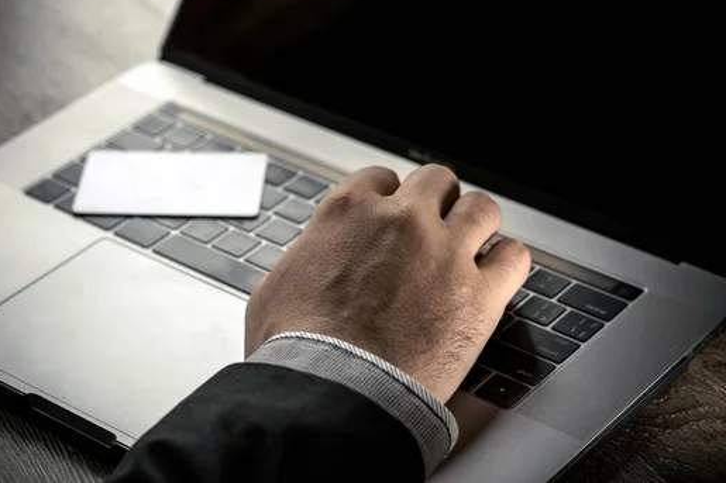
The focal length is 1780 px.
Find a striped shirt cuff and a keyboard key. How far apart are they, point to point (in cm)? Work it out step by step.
Striped shirt cuff: at (370, 386), depth ≈ 67.4 cm
Keyboard key: at (210, 264), depth ≈ 79.3 cm
Gap in the image plane ≈ 7.8 cm
Depth gap = 79.3 - 67.4 = 11.9 cm
Total distance = √(gap in the image plane² + depth gap²) = √(7.8² + 11.9²) = 14.2 cm
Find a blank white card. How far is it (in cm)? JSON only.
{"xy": [172, 183], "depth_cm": 84.5}
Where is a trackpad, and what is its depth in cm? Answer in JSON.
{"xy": [113, 334], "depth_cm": 75.1}
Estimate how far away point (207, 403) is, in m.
0.675
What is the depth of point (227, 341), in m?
0.752
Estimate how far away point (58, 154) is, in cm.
86.8
